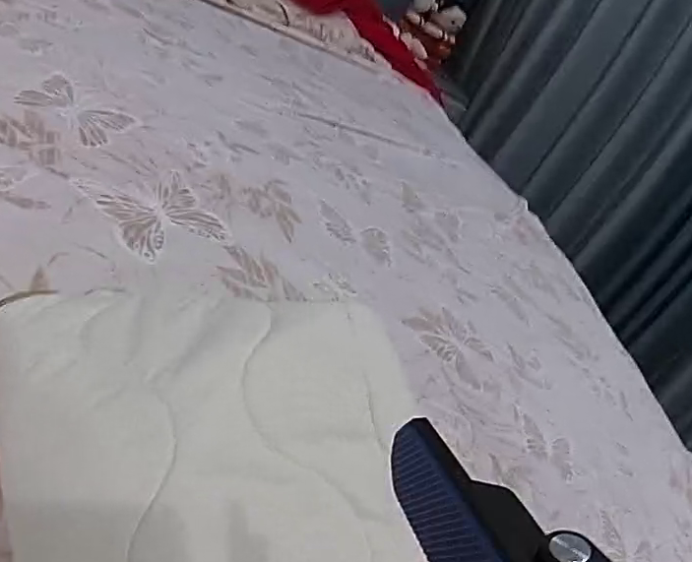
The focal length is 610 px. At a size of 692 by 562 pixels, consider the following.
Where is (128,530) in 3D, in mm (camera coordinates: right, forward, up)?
(-89, 237, -111)

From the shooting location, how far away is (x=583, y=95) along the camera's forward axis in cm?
184.9

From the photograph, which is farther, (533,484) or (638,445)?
(638,445)

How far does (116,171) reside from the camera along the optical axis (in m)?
0.590

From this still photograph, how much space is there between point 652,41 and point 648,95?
185mm

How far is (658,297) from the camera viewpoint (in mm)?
1554

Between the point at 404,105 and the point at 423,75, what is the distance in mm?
296

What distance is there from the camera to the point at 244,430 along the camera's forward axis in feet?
0.956

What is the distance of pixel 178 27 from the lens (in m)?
1.056

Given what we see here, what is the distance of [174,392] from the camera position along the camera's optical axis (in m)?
0.296

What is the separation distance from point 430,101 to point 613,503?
4.272 ft

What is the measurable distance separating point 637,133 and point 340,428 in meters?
1.723

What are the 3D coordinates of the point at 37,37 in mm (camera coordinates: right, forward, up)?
(-415, 719, 346)

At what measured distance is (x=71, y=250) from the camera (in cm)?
46.8

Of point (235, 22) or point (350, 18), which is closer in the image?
point (235, 22)

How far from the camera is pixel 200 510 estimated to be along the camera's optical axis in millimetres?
253

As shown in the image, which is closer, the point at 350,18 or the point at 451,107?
the point at 350,18

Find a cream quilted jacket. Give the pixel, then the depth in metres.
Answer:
(229, 507), 0.258 metres
